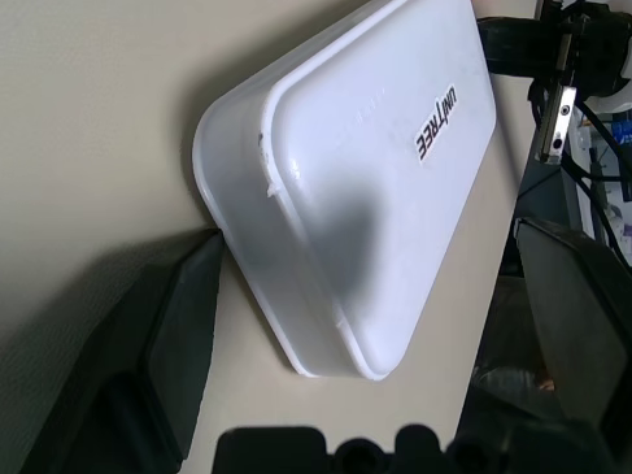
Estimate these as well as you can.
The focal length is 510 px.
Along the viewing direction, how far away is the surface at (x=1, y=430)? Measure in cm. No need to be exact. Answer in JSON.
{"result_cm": 9}

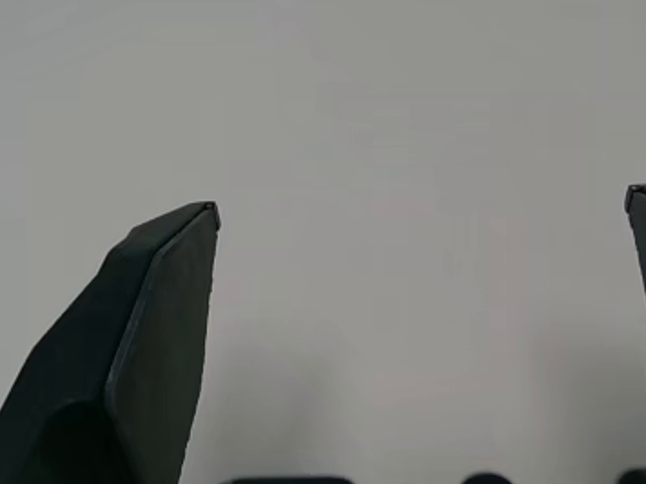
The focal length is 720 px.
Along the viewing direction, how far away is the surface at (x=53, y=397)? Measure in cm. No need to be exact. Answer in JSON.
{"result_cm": 8}

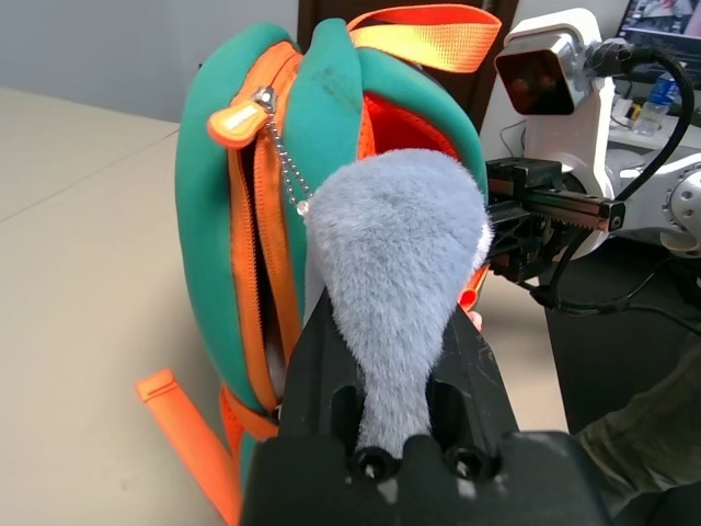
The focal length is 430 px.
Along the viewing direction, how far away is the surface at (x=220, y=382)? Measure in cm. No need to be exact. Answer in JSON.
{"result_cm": 32}

